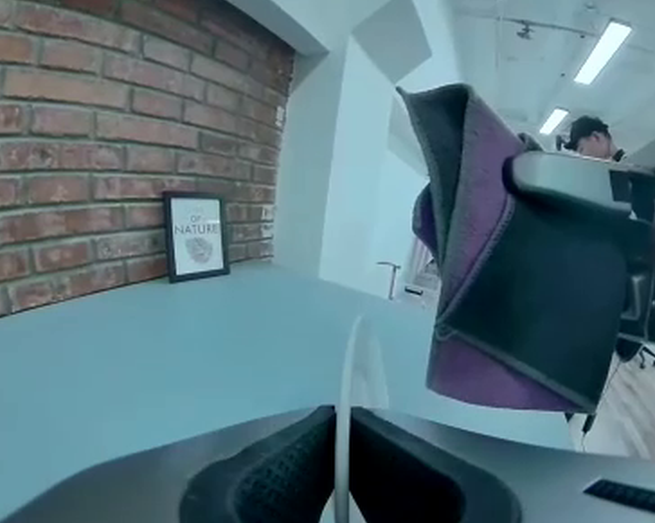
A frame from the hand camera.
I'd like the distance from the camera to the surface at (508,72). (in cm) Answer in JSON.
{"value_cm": 278.4}

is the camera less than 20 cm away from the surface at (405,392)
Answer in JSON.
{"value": false}

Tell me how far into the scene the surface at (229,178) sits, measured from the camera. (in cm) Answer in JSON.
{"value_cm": 70.7}

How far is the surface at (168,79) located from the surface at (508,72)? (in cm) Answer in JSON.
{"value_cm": 413.2}

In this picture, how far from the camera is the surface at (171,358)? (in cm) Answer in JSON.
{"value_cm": 33.2}

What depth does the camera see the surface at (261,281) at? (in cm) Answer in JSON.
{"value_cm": 67.6}

